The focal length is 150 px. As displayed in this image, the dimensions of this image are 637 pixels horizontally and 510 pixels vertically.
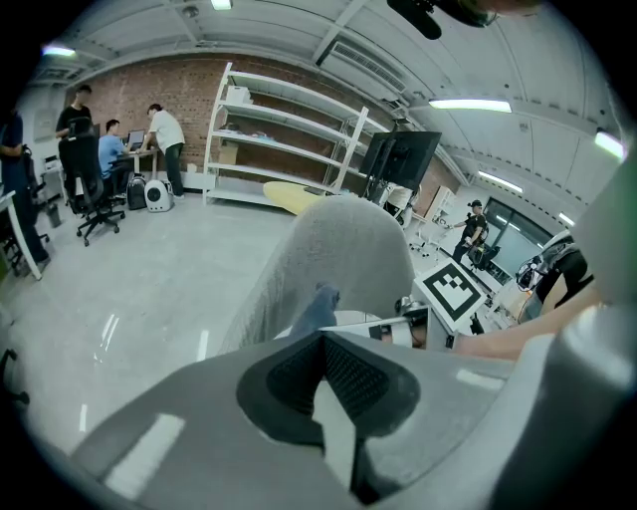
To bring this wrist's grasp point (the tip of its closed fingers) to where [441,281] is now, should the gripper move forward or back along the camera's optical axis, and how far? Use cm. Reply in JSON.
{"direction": "forward", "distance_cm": 2.3}

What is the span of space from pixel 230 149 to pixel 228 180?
0.758 m

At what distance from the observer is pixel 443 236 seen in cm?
332.3

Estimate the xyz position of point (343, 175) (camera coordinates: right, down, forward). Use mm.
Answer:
(371, -1244, 2134)

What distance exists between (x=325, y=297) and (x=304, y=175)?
275.9 cm

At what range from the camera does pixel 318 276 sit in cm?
28.1

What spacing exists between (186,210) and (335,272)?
222.3cm

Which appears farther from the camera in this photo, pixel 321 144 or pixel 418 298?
pixel 321 144

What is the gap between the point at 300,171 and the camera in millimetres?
2441

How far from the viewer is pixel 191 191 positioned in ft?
6.718

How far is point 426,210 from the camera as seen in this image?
3.814 meters

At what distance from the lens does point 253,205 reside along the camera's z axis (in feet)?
7.362

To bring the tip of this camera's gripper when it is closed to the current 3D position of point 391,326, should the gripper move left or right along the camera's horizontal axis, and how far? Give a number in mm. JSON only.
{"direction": "right", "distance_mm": 65}

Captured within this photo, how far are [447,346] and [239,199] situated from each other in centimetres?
239.3

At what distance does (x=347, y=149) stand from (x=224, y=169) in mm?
2033

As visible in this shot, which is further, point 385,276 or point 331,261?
point 385,276

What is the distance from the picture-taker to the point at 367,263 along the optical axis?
0.316 metres

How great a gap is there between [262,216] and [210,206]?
30.80 inches

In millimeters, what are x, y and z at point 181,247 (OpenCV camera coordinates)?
(-1170, -78, 1011)

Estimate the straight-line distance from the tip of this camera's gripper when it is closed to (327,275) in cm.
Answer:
18.4

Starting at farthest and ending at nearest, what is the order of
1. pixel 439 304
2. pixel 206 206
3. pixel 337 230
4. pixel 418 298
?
1. pixel 206 206
2. pixel 337 230
3. pixel 418 298
4. pixel 439 304

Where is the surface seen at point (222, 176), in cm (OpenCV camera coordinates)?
(-166.0, -136.6, 213.1)

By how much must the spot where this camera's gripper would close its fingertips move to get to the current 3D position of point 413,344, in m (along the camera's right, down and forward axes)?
(0.082, 0.031, 0.009)

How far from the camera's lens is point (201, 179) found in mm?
2006

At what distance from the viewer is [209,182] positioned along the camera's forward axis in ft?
6.635

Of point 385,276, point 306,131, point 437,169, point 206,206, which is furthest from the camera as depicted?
point 437,169

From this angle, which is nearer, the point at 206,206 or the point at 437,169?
the point at 206,206
